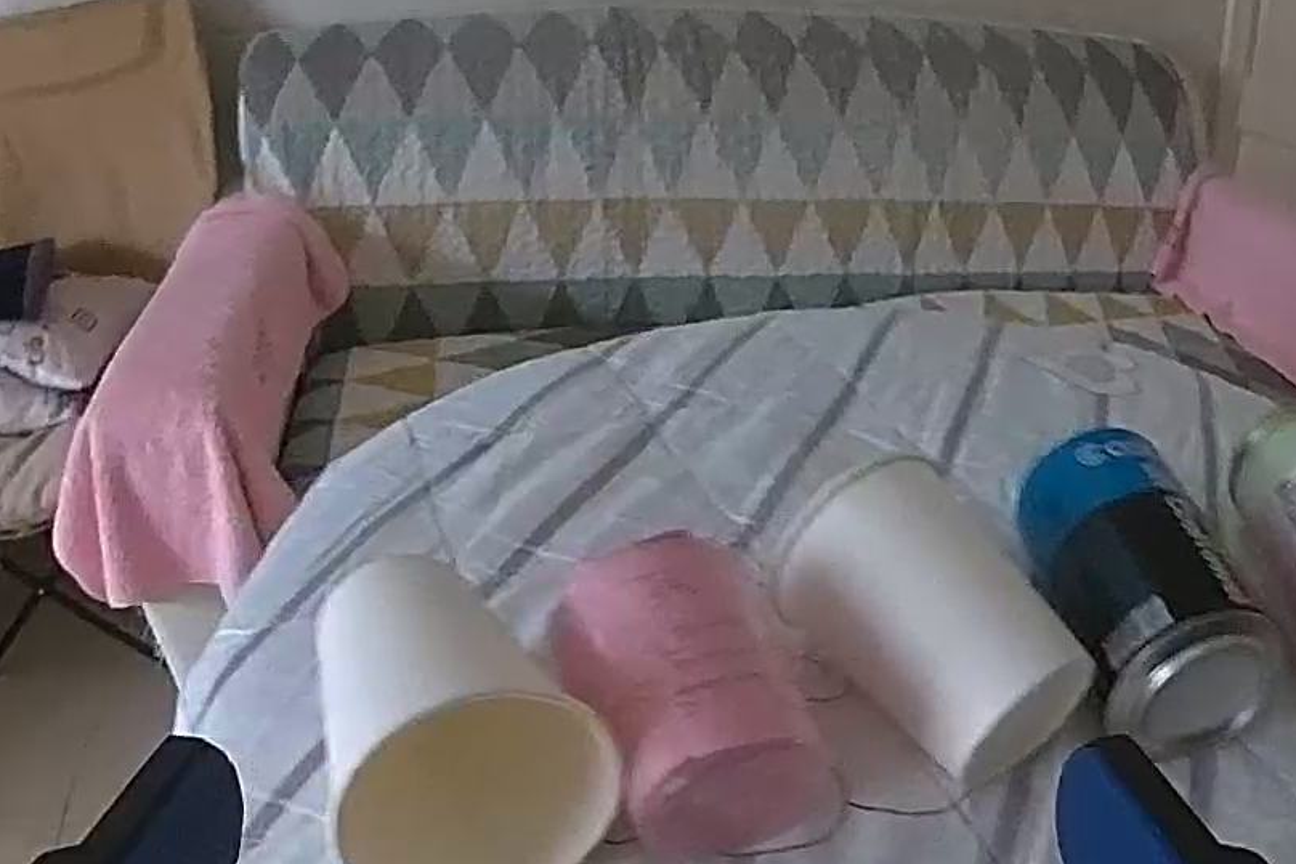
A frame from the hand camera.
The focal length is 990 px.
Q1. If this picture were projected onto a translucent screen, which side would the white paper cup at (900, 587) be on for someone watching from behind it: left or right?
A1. left

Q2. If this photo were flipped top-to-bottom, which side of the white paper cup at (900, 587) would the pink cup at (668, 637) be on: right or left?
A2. left

